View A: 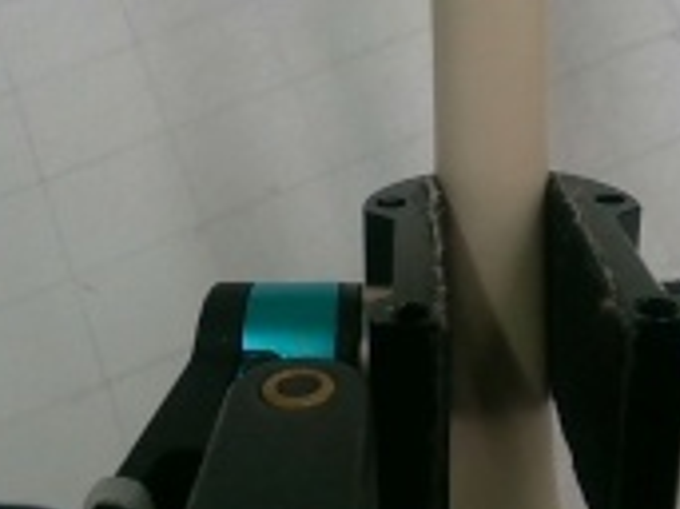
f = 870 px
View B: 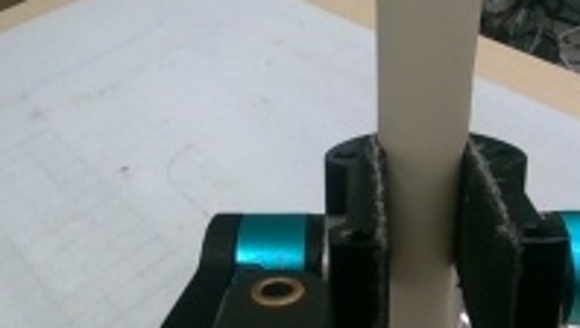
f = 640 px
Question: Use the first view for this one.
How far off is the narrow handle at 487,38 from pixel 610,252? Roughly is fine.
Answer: 3 cm

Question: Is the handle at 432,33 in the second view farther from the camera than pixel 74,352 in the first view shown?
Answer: no

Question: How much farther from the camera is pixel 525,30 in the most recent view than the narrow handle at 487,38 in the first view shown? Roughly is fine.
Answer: 156 cm

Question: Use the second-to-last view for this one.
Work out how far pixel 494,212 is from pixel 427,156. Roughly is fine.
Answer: 5 cm

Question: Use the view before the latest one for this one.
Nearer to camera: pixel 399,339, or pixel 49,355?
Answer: pixel 399,339

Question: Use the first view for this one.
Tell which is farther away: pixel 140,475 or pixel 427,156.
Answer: pixel 427,156

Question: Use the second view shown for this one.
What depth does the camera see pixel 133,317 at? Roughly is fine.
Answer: 37 cm

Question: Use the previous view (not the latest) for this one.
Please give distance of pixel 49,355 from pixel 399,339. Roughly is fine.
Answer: 9 cm

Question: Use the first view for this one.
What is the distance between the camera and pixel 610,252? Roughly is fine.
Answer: 8 cm

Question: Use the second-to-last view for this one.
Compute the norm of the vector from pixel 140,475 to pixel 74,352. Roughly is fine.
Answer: 8 cm

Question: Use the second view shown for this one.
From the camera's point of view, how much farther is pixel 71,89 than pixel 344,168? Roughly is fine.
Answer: 48 cm

